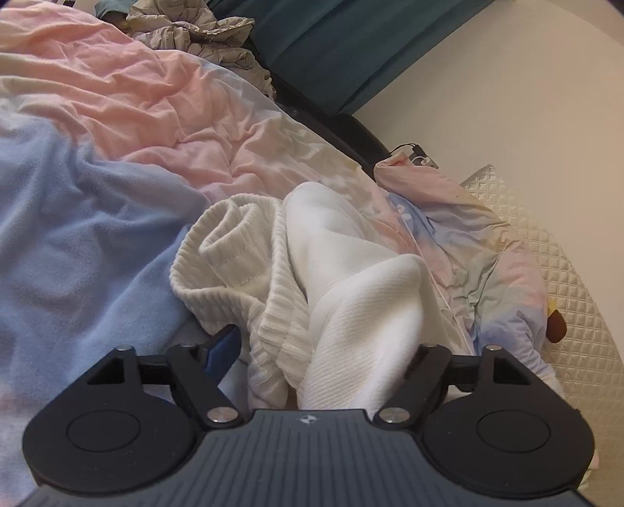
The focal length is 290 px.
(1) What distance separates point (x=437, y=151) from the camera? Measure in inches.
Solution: 52.4
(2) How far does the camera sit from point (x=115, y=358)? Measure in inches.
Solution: 3.1
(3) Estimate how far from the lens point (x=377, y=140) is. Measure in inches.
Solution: 58.8
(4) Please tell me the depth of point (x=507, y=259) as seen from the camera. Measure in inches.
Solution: 27.2
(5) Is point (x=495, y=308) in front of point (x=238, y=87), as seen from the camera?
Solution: No.
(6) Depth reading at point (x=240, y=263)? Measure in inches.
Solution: 5.7
